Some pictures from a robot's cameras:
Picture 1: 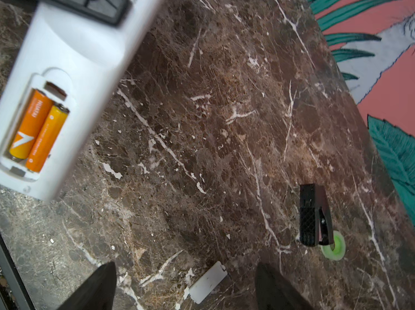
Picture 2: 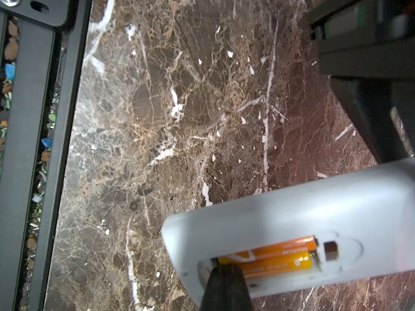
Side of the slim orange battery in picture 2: right.
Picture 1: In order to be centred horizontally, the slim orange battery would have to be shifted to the right.
